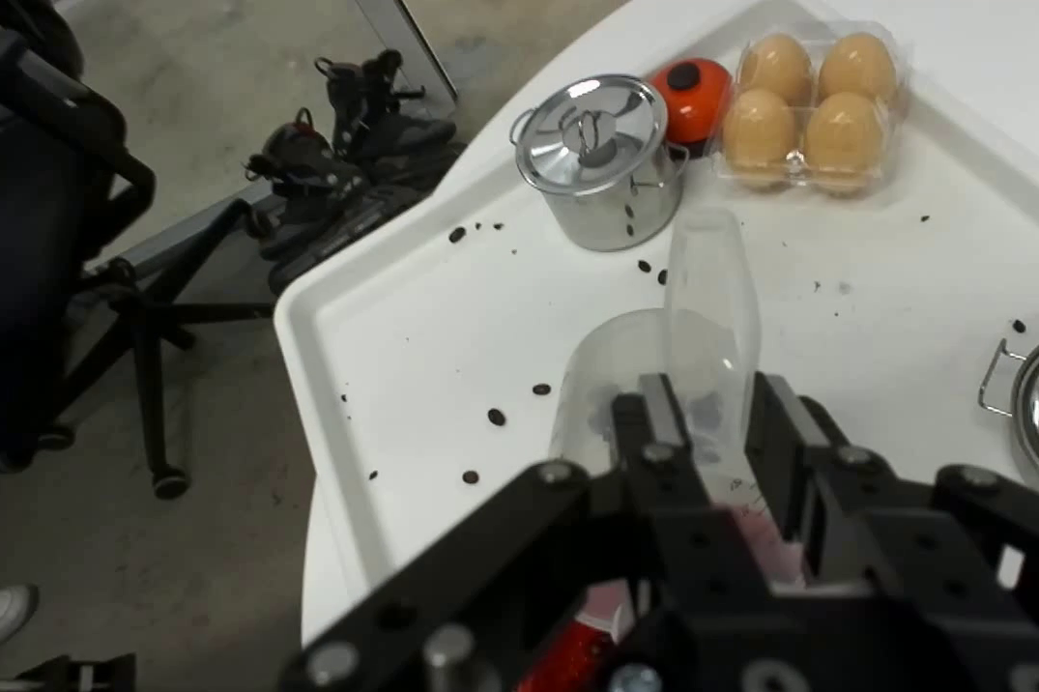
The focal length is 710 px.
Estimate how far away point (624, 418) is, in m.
0.152
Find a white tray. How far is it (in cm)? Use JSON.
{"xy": [430, 325], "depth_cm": 49.8}
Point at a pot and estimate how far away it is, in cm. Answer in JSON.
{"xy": [593, 160], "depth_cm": 42.2}
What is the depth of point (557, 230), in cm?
49.9
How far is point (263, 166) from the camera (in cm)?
151.3
